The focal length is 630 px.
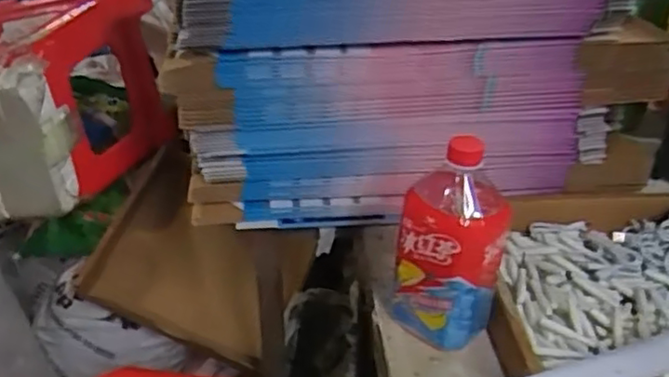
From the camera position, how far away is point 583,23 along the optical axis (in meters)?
0.75

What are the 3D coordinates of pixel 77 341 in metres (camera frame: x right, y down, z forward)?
(-0.504, 0.300, 1.203)

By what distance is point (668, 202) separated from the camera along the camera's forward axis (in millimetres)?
797

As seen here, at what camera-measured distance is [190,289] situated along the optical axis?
3.896 feet

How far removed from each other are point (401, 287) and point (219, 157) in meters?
0.27

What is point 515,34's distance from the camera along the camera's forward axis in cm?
74.4

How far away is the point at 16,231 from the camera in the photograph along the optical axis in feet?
5.17

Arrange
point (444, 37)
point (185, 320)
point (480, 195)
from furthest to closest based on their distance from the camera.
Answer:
point (185, 320) → point (444, 37) → point (480, 195)

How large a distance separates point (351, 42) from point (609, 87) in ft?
1.04

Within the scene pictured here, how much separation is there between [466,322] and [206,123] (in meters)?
0.36

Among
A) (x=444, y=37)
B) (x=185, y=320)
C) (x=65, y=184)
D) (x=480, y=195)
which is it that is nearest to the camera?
(x=480, y=195)

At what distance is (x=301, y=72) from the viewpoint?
0.74m

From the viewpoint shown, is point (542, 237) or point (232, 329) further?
point (232, 329)

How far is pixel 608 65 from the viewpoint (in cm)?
78.0

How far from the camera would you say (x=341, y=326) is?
1.10 meters

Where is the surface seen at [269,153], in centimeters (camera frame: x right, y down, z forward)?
(-8.2, -4.4, 78.2)

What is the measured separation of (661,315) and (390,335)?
0.881 ft

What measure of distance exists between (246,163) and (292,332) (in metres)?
0.41

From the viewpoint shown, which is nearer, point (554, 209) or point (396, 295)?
point (396, 295)

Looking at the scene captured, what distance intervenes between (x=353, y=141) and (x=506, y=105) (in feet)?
0.62

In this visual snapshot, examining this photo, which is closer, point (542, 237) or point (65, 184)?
point (542, 237)

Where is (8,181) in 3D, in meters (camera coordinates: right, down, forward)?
(-0.519, -0.010, 0.955)

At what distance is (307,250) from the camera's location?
43.62 inches
